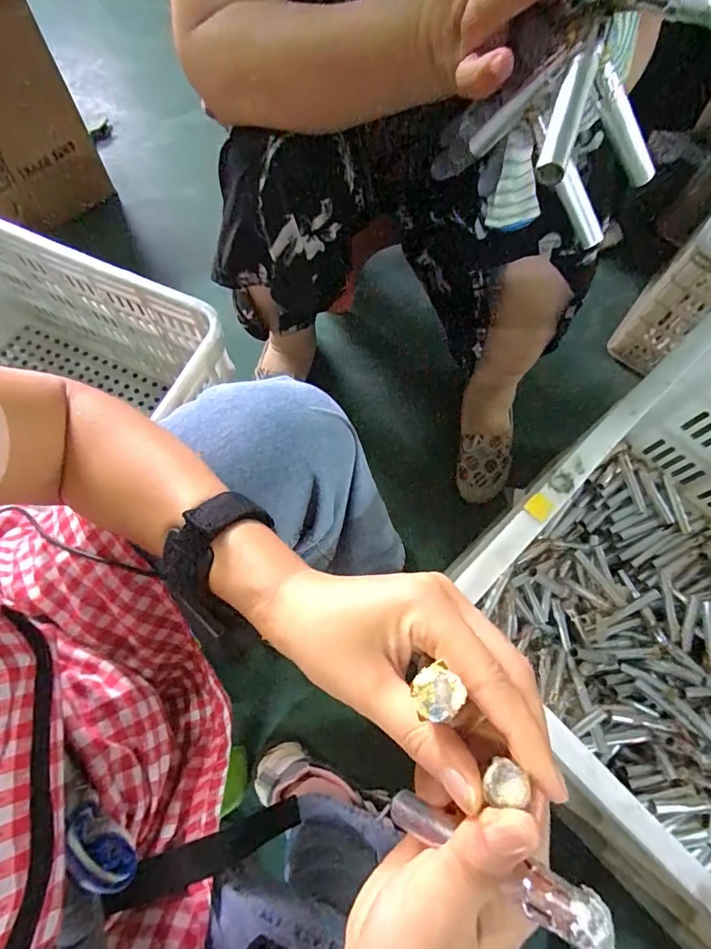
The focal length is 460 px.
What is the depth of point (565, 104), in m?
0.213
